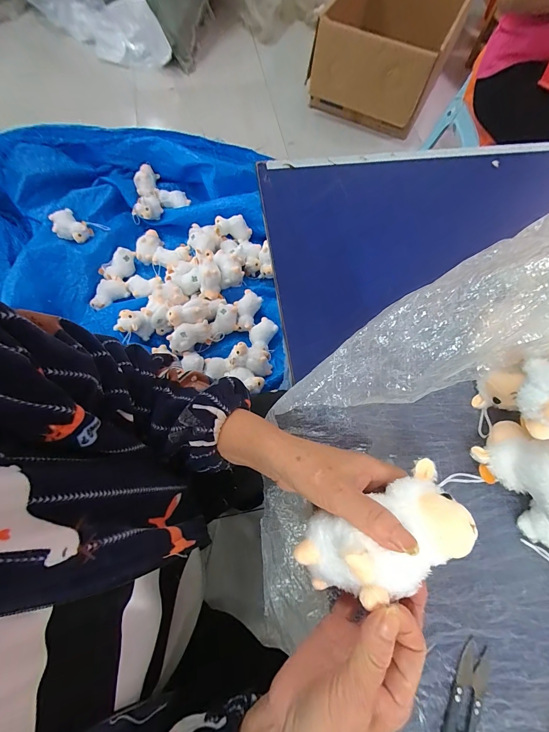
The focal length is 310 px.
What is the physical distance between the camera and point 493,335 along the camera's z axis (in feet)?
0.79

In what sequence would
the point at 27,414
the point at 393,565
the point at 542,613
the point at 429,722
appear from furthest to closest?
the point at 542,613 > the point at 429,722 > the point at 393,565 > the point at 27,414

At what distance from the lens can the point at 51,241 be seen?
882mm

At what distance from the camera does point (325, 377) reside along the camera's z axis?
0.29 metres

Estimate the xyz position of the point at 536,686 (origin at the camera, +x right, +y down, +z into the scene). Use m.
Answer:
(0.215, 0.264, 0.254)

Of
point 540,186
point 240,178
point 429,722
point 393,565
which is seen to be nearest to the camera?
point 393,565

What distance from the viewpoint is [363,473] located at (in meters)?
0.25

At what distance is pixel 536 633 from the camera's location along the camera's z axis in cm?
26.7

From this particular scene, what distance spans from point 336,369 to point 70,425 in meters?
0.21

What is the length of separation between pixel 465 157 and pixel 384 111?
1.08m

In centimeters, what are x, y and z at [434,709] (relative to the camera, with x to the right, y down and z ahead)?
(12.8, 27.5, 24.8)

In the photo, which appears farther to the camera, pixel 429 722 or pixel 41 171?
pixel 41 171

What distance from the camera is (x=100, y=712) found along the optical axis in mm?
185

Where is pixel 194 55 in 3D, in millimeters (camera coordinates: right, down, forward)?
(-347, -1352, 1346)

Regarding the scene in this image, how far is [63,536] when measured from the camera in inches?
7.11

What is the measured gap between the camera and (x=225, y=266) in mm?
912

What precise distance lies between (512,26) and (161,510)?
4.442 ft

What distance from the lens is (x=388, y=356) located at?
0.910 ft

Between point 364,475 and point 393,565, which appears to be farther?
point 364,475

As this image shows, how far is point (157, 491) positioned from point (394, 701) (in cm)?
21.4

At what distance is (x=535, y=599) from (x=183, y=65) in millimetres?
1861

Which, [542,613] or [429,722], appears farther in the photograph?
[542,613]

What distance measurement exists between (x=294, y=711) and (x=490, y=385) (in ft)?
1.04
